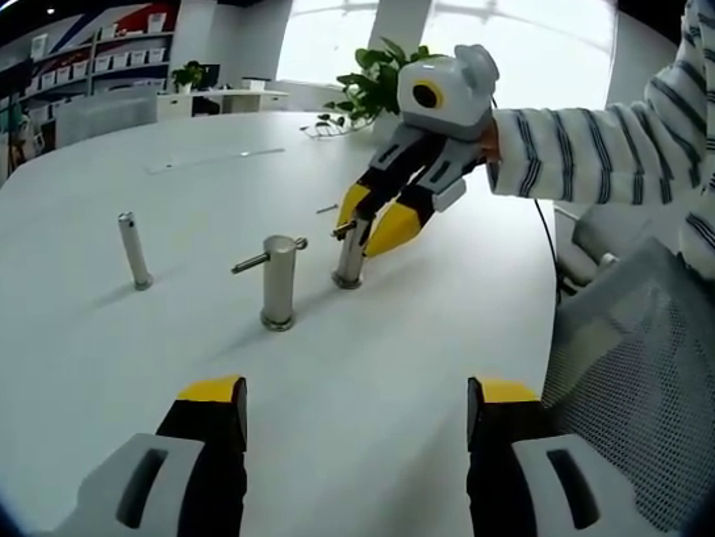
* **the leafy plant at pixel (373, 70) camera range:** 28 in
